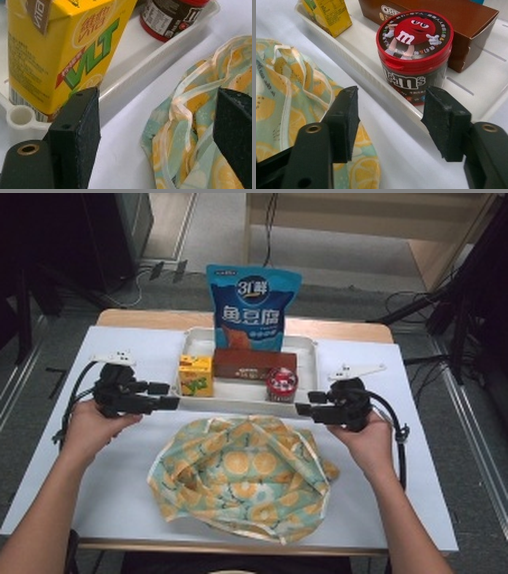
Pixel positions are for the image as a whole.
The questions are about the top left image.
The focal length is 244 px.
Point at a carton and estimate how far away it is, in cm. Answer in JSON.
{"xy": [63, 30], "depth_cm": 11.5}
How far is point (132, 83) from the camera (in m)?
0.236
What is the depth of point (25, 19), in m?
0.123
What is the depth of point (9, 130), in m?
0.146
